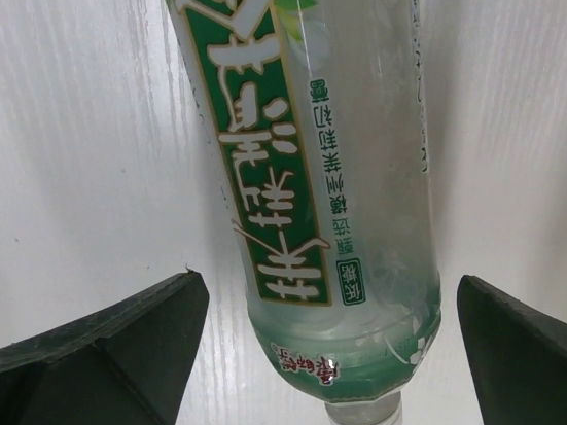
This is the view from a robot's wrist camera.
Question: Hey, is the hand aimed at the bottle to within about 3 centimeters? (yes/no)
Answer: No

